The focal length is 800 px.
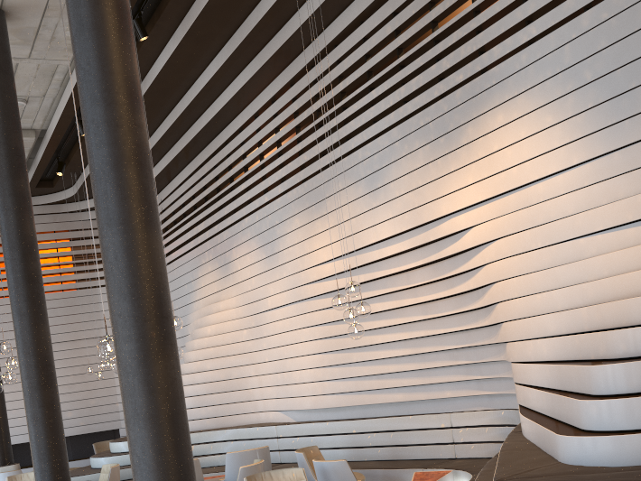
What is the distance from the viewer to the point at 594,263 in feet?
19.4

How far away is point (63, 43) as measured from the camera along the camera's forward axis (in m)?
10.2

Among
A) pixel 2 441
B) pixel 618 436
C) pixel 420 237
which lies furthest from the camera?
pixel 2 441

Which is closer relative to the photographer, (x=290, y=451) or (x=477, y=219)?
(x=477, y=219)

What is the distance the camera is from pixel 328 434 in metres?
10.2

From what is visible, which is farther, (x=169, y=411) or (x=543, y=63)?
(x=543, y=63)

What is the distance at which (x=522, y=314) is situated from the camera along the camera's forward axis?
6669mm

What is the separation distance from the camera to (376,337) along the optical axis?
30.6 ft

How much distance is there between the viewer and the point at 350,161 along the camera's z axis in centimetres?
910

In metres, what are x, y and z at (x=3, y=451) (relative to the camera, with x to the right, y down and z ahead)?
(-5.34, 3.52, 12.92)

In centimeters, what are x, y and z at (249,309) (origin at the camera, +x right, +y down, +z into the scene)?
(-105, 102, 1181)

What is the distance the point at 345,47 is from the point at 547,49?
323cm

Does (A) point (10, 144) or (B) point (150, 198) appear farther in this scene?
(A) point (10, 144)

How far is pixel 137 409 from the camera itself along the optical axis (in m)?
4.55

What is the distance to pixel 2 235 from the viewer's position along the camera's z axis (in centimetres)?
870

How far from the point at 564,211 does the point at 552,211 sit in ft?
0.44

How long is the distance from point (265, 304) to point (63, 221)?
7.47m

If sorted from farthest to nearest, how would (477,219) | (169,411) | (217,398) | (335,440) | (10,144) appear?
(217,398), (335,440), (10,144), (477,219), (169,411)

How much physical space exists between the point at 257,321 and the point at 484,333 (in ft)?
14.6

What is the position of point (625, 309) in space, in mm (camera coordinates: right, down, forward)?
(1907, 431, 5015)

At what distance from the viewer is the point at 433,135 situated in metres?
7.76

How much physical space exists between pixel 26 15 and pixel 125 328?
6047 mm

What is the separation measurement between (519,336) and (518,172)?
1348 millimetres
